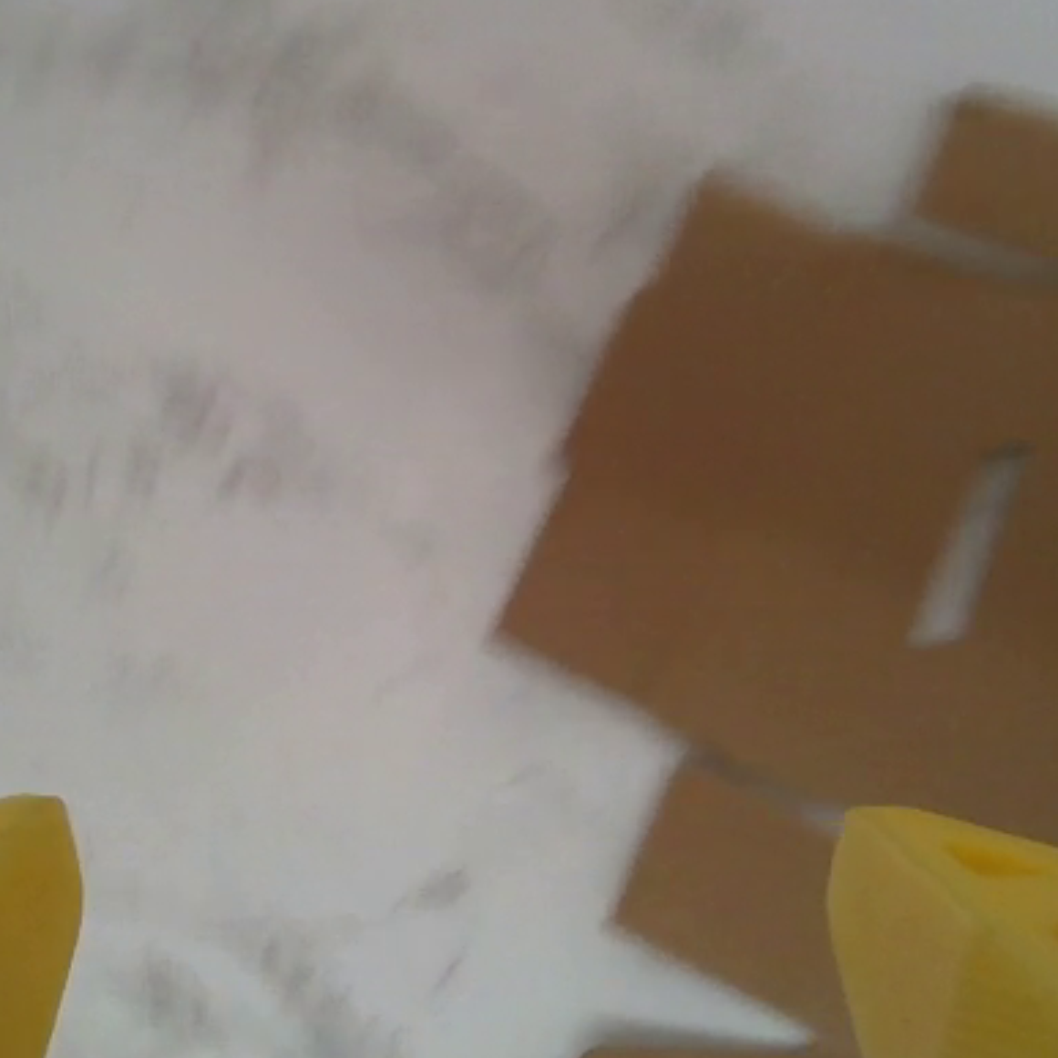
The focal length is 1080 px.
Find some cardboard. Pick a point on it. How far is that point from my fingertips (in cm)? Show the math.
Where the fingertips would meet: pixel (457, 856), depth: about 9.3 cm
Cardboard: pixel (728, 889), depth: about 26.7 cm
Forward = object depth - fingertip depth = 26.7 - 9.3 = 17.4 cm
Right of the fingertips: about 6.9 cm
Down from the fingertips: about 7.6 cm
Distance = sqrt(forward^2 + right^2 + down^2) = sqrt(17.4^2 + 6.9^2 + 7.6^2) = 20.2 cm
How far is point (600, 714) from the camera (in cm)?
29.1
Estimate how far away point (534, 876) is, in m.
0.279
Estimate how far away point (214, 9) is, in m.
0.437
